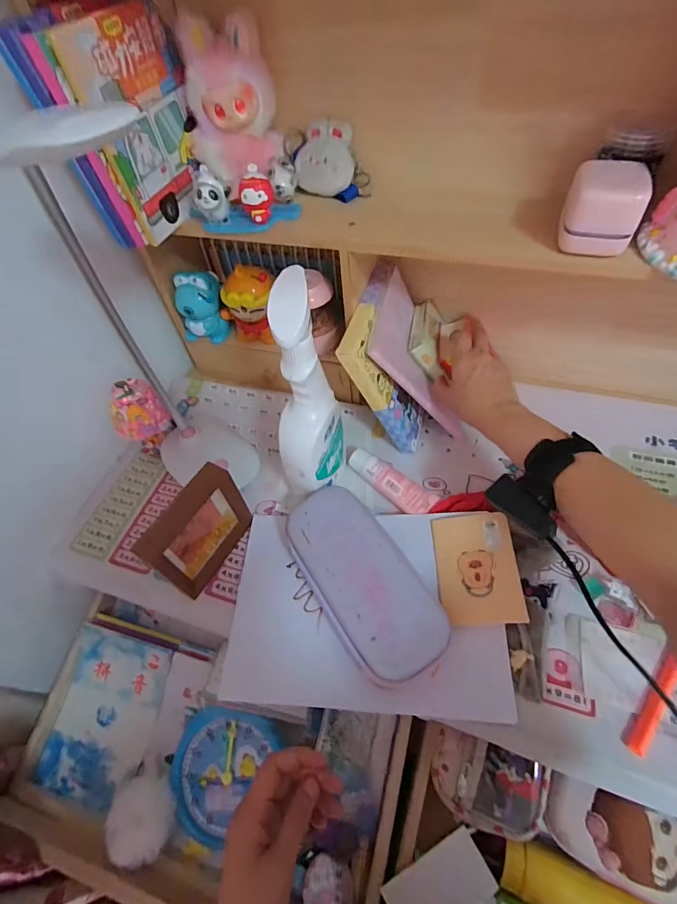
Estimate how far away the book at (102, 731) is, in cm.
50.4
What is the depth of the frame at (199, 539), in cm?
46.9
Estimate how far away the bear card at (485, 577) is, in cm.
45.2
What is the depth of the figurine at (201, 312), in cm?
60.7
